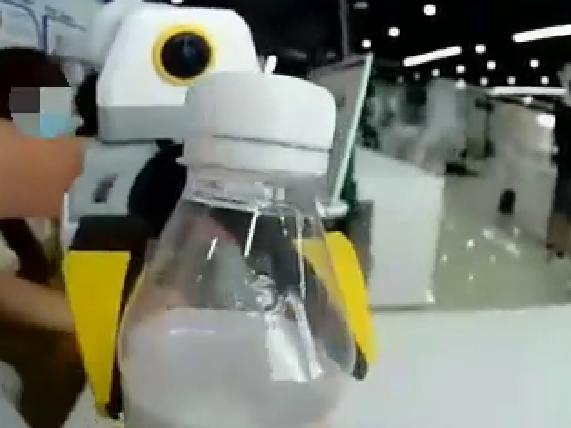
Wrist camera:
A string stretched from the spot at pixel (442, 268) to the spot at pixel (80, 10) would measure 11.5 ft.
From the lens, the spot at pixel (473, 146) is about 15.5 ft away.
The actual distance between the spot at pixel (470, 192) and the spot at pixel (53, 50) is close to 16.1 ft.
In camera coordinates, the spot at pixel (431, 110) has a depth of 15.8 ft.
